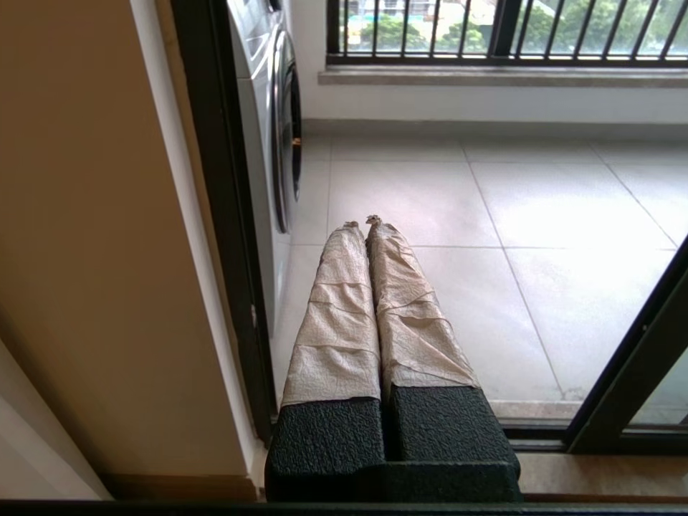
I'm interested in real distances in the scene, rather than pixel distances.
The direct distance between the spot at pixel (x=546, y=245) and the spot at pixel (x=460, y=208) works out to 0.33 meters.
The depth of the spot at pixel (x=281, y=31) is 1.10 meters.
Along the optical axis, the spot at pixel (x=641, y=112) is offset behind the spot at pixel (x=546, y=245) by 0.62 meters.
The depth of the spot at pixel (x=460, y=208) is 1.77 meters.
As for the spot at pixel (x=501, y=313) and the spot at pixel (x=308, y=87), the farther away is the spot at pixel (x=308, y=87).
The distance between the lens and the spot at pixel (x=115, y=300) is 0.62 meters.
